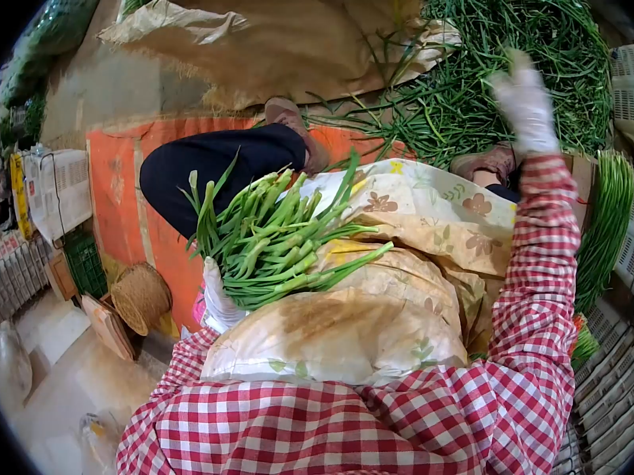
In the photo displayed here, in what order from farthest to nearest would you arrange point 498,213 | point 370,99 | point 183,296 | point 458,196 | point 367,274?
1. point 183,296
2. point 370,99
3. point 458,196
4. point 498,213
5. point 367,274

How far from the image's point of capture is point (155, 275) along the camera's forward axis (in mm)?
959

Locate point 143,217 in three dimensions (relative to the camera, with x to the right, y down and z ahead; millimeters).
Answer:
(-788, -91, 895)

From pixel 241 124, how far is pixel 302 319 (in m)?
0.631

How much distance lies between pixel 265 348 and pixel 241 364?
0.031 metres

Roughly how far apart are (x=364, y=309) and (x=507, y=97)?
304mm

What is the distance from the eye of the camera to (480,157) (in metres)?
0.486

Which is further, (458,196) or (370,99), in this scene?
(370,99)

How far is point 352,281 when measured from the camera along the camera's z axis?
0.281m

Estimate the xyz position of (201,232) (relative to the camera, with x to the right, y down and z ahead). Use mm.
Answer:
(-139, -7, 269)

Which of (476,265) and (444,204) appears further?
(444,204)

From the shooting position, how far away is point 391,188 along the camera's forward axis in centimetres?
37.0

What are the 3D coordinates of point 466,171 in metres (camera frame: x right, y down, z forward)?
(0.361, -0.162, 0.495)

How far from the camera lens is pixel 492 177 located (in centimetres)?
45.6

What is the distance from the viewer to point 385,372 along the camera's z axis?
0.542ft

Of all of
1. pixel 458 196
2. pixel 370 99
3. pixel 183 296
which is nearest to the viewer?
pixel 458 196

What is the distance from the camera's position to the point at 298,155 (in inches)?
21.33

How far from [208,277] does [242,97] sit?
522 mm

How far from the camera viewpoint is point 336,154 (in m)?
0.612

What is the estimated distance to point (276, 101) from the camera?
0.542 meters

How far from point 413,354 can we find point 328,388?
7.5 centimetres

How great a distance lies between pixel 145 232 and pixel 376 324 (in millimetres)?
1112
